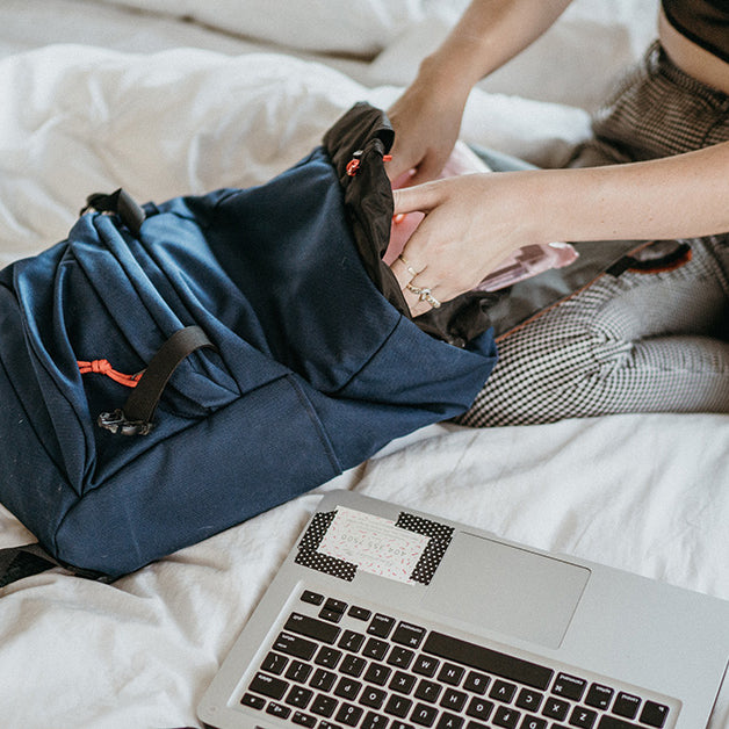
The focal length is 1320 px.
I want to know how far the plastic buckle at (x=123, y=424) is from the camera.
Answer:
96.2cm
I want to know how far the laptop trackpad is from the camera.
Answer:
94.6cm
I want to know how far the black webbing strap at (x=153, y=383) is from the camera.
Answer:
96.0cm
